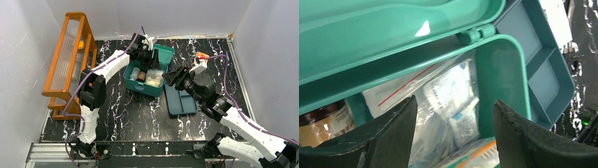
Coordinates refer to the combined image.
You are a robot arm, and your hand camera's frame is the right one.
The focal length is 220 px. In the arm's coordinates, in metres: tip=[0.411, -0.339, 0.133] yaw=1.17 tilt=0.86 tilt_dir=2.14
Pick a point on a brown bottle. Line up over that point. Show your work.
Brown bottle: at (319, 123)
Going straight down, the gripper lands at: (431, 90)
Gap right in the picture ~ -0.079 m
Gap up in the picture ~ -0.023 m
Picture right, in the arm's axes = (cos(yaw), sin(yaw)) = (cos(1.17), sin(1.17)) = (0.390, 0.921)
Picture up, in the arm's axes = (-sin(yaw), cos(yaw)) = (-0.921, 0.390)
Move = gap right * picture right + gap up * picture up = -0.079 * (0.390, 0.921) + (-0.023) * (-0.921, 0.390) = (-0.010, -0.082) m
New position = tip + move = (0.411, -0.339) + (-0.010, -0.082) = (0.401, -0.421) m
Length of the move = sqrt((-0.010)**2 + (-0.082)**2) = 0.083 m
Lined up already (within 0.02 m)? 0.083 >= 0.02, so no
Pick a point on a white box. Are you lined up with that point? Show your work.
White box: at (558, 11)
Going straight down, the gripper lands at: (431, 90)
Gap right in the picture ~ 0.261 m
Gap up in the picture ~ 0.078 m
Picture right, in the arm's axes = (cos(yaw), sin(yaw)) = (cos(1.17), sin(1.17)) = (0.390, 0.921)
Picture up, in the arm's axes = (-sin(yaw), cos(yaw)) = (-0.921, 0.390)
Move = gap right * picture right + gap up * picture up = 0.261 * (0.390, 0.921) + 0.078 * (-0.921, 0.390) = (0.030, 0.271) m
New position = tip + move = (0.411, -0.339) + (0.030, 0.271) = (0.441, -0.068) m
Length of the move = sqrt(0.030**2 + 0.271**2) = 0.273 m
Lined up (within 0.02 m)? 0.273 >= 0.02, so no
